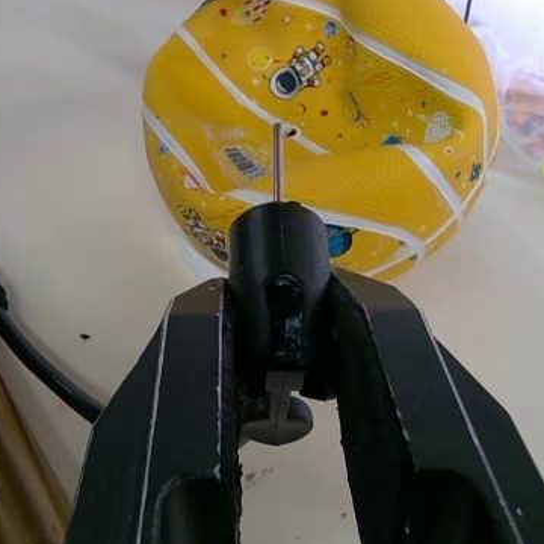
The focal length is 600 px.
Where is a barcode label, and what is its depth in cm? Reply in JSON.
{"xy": [244, 162], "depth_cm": 27.0}
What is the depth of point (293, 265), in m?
0.098
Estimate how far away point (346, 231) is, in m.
0.236
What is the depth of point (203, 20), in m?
0.293
